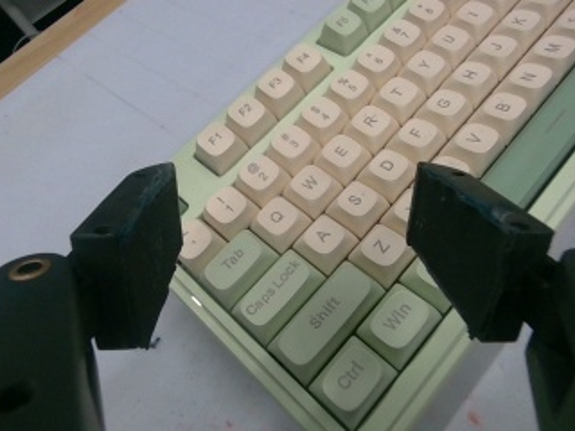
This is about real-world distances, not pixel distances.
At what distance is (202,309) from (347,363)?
0.184 ft

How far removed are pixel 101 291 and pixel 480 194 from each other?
0.082 meters

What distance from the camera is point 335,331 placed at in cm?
12.3

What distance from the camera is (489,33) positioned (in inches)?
7.07

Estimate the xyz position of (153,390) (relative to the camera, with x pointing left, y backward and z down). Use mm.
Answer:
(55, -156, 72)

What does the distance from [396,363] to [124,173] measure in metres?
0.178

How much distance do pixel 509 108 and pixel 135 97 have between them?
0.218 metres

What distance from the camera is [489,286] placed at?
7.9 centimetres

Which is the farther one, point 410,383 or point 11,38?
point 11,38

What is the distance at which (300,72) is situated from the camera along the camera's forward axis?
0.582ft

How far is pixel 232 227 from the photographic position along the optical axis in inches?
5.90

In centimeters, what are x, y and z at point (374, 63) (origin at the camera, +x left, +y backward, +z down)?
(-3.9, -17.3, -6.7)

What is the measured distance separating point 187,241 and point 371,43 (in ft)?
0.422

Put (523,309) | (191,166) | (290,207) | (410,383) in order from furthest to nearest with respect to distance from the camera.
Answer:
(191,166)
(290,207)
(410,383)
(523,309)

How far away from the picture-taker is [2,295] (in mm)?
64

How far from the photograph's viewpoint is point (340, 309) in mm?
127

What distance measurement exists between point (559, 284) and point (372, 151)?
9.9cm

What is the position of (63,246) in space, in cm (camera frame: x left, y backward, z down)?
(12.1, -20.5, 1.7)

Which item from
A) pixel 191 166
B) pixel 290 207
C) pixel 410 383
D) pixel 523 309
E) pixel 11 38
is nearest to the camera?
pixel 523 309

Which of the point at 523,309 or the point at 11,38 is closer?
the point at 523,309

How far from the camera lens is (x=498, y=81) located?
0.545 feet

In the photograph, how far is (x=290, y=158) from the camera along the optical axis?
15.8 cm

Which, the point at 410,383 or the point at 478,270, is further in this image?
the point at 410,383
